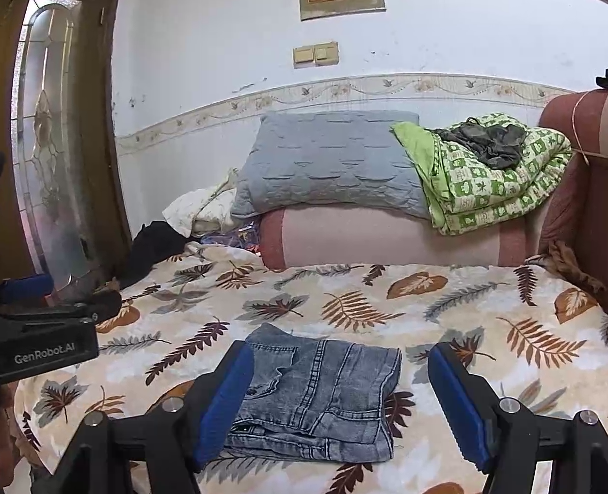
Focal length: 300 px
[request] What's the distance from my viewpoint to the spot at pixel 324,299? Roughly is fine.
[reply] 67 centimeters.
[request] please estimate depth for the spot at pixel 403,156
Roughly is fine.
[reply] 77 centimeters.
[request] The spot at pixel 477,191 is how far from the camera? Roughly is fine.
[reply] 61 centimeters.
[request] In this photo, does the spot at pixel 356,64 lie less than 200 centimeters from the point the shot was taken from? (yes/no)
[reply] Yes.
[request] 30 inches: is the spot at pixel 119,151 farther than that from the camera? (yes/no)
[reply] Yes.
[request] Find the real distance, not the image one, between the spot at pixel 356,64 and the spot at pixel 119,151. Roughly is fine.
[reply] 120 centimeters.
